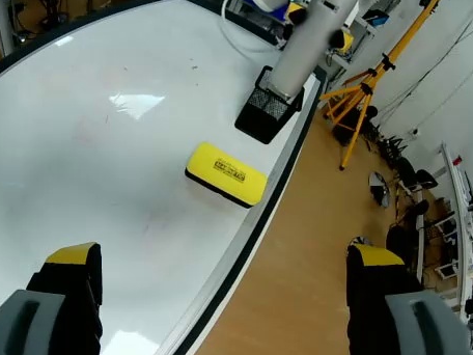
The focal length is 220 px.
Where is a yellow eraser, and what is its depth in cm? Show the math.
Location: (213, 168)
Endpoints: (191, 156), (262, 195)
Size in pixels = sqrt((262 - 191)^2 + (195 - 156)^2) = 81 px
Real size: about 11.0 cm
Distance from the camera = focal length * real size / size in pixels = 220 * 11.0 / 81 = 29.9 cm
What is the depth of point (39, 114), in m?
0.263
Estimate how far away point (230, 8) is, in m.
1.720
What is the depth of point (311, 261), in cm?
112.4
